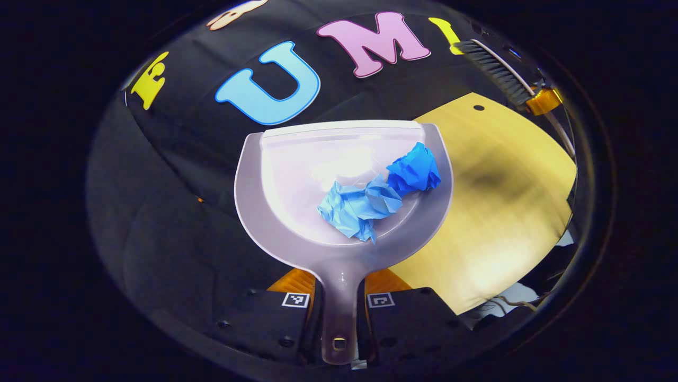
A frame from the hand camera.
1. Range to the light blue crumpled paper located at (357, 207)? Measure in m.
0.147
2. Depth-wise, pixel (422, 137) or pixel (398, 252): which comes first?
pixel (398, 252)
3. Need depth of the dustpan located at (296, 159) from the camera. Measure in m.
0.160
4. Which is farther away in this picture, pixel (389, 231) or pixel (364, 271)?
pixel (389, 231)
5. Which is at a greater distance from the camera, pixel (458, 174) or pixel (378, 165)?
pixel (458, 174)
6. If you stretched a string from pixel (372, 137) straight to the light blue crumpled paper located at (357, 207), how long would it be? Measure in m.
0.077
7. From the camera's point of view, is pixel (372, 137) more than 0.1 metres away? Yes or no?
yes
